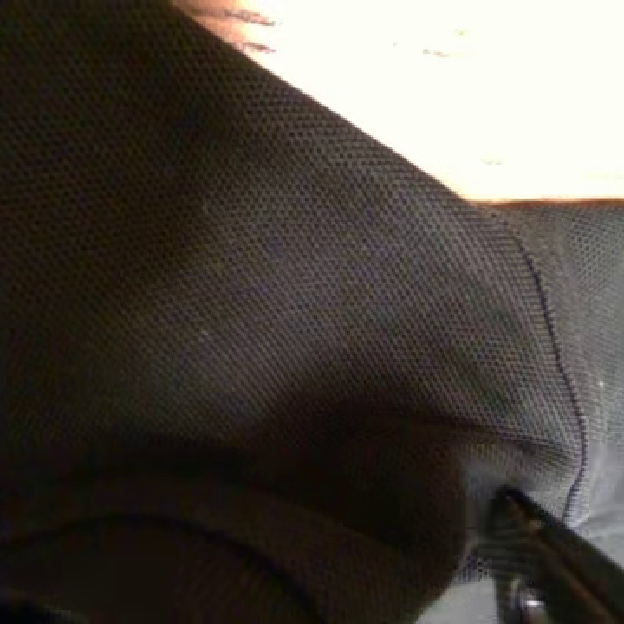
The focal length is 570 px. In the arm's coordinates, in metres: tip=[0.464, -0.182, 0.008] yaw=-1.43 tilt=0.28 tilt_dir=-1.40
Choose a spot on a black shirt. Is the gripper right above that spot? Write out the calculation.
Black shirt: pixel (219, 260)
Spot straight below the gripper: (336, 512)
Offset right in the picture ≈ -0.016 m
Offset up in the picture ≈ 0.045 m
Picture right, in the arm's axes = (cos(yaw), sin(yaw)) = (cos(-1.43), sin(-1.43)) = (0.140, -0.990)
Picture up, in the arm's axes = (-sin(yaw), cos(yaw)) = (0.990, 0.140)
Move = offset right * picture right + offset up * picture up = -0.016 * (0.140, -0.990) + 0.045 * (0.990, 0.140) = (0.042, 0.022) m
New position = tip + move = (0.464, -0.182) + (0.042, 0.022) = (0.506, -0.160) m
Distance to move = sqrt(0.042^2 + 0.022^2) = 0.047 m
Lined up (within 0.02 m)? 0.047 >= 0.02, so no
